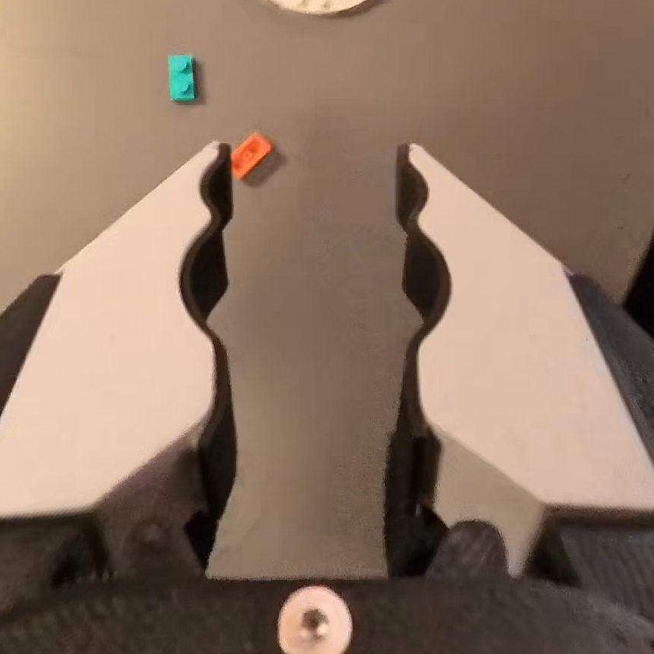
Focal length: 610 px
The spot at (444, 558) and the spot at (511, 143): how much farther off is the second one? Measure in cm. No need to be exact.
Just about 15 cm.
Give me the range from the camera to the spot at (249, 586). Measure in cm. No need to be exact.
Roughly 6 cm.
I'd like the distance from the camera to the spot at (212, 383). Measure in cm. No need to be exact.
Roughly 8 cm.
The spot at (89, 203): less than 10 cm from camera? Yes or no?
No.
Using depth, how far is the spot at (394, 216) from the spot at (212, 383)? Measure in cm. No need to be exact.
I get 15 cm.
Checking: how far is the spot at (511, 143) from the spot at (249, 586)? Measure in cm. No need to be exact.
roughly 20 cm
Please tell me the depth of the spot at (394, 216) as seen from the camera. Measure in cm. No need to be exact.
About 21 cm from the camera.
